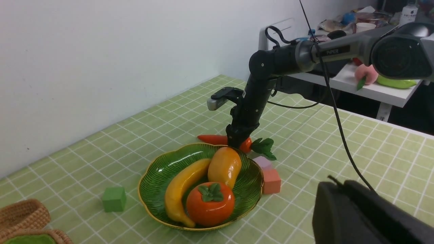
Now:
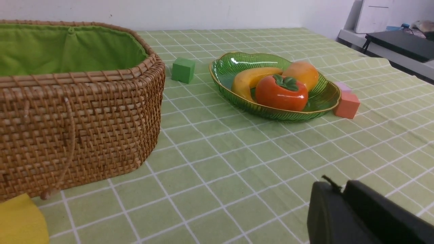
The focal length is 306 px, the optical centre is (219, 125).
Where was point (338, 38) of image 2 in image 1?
hidden
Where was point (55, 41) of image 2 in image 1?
out of view
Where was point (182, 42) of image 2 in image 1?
[108, 147]
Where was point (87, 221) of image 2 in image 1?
out of view
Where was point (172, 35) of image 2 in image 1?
[96, 140]
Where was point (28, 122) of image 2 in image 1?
out of view
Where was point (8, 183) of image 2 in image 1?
out of view
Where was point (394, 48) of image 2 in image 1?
[304, 74]
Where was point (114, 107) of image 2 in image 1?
out of view
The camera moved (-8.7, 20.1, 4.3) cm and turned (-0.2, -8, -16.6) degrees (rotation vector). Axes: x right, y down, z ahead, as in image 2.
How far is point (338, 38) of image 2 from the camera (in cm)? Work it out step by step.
In image 1: hidden, so can't triangulate
Estimated depth ~ 128.4 cm
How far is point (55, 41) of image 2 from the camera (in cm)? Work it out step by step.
In image 1: out of view, so can't triangulate
Estimated depth ~ 38.4 cm
